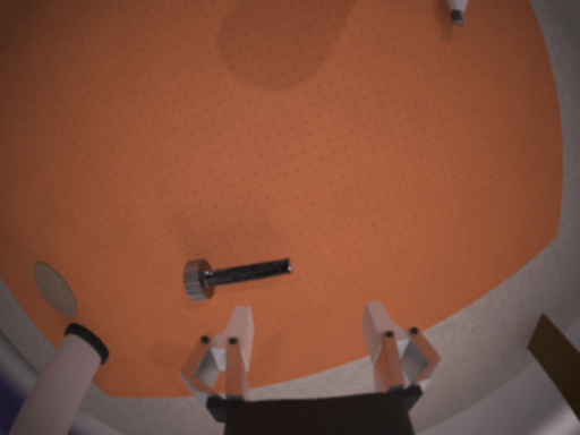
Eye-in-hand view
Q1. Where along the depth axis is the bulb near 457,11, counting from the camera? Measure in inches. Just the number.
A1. 5.1

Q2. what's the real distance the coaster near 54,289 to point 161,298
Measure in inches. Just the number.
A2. 8.2

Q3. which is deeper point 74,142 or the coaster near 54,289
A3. coaster near 54,289

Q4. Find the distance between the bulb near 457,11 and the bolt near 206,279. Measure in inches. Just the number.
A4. 13.4

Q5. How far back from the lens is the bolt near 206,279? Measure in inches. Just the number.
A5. 8.2

